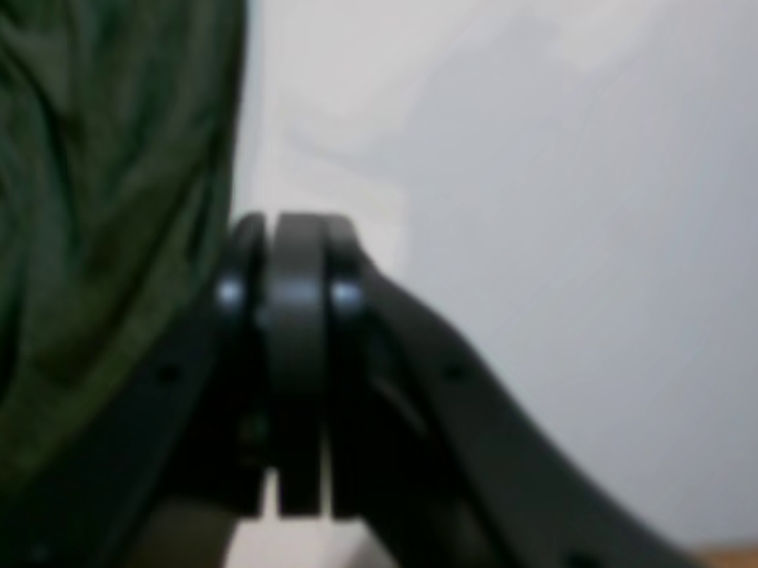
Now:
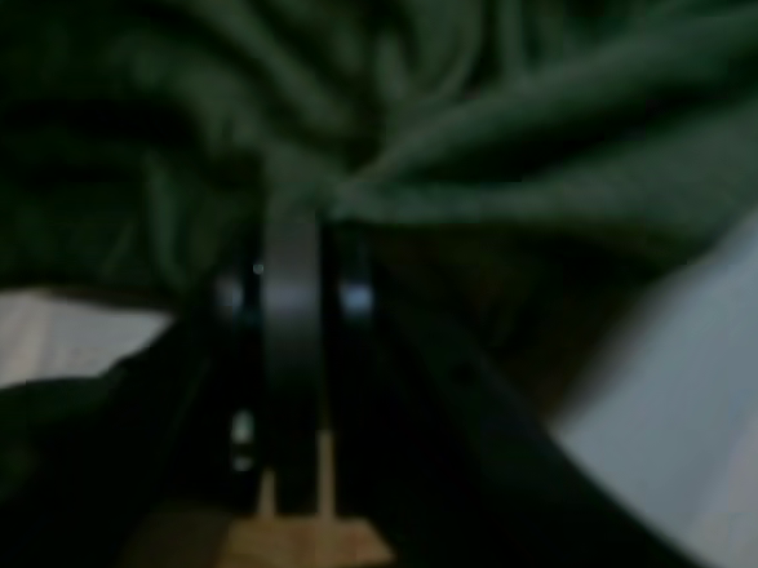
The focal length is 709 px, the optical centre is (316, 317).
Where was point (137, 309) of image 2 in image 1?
out of view
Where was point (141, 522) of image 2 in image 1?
on the gripper
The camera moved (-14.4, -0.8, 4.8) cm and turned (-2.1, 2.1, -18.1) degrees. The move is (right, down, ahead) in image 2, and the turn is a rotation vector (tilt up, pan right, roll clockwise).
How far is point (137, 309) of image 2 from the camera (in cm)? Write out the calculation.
Match in image 1: out of view, so can't triangulate
Depth ≈ 31.6 cm
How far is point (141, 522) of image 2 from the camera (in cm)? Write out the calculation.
Match in image 1: it moves with the camera, so can't triangulate
Depth ≈ 6.3 cm
